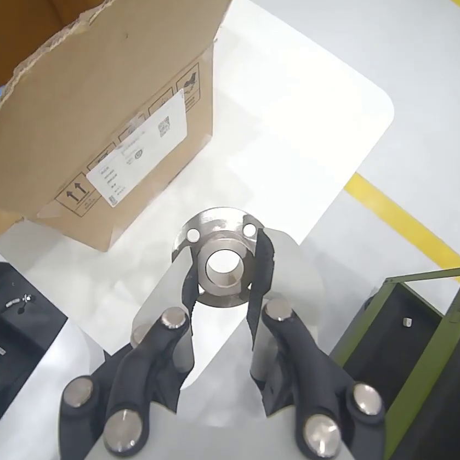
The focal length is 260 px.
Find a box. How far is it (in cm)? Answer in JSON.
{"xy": [100, 62], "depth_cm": 14.9}
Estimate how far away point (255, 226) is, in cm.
13.4
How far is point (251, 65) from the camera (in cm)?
42.9
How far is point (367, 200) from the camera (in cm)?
106.2
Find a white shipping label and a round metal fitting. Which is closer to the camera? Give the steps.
White shipping label: pixel (125, 166), depth ≈ 27.6 cm
Round metal fitting: pixel (217, 229), depth ≈ 13.4 cm
Depths: 13.4 < 27.6
Answer: round metal fitting
